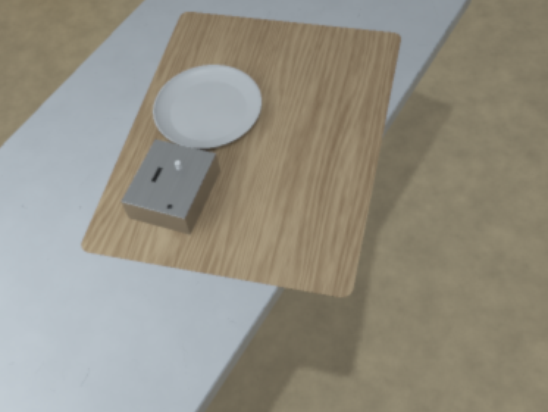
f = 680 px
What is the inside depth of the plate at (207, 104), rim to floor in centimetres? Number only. 1.2
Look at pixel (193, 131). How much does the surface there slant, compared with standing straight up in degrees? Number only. 88
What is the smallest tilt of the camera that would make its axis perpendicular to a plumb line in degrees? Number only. 57
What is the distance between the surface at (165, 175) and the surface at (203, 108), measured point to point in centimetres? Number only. 16.6
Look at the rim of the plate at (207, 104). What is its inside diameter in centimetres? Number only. 16.3
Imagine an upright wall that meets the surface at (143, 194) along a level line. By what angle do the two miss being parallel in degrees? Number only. 90
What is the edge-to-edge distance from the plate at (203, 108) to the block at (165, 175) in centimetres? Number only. 1.9
